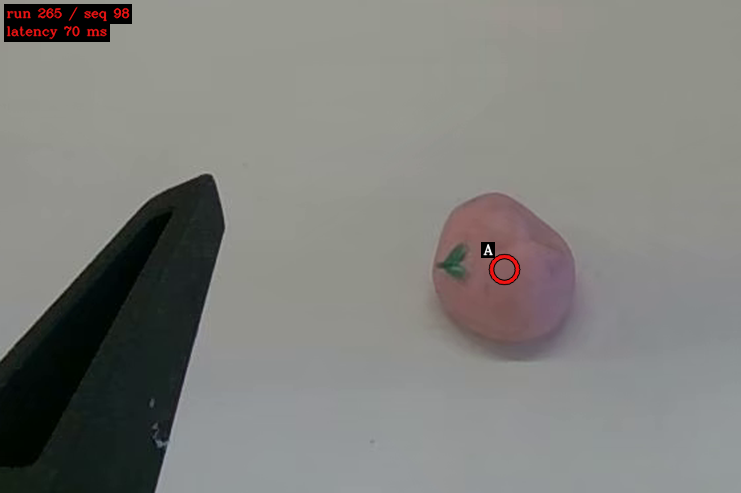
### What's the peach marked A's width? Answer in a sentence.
My estimate is 5.6cm.

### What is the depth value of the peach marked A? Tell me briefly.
30.9cm or so.

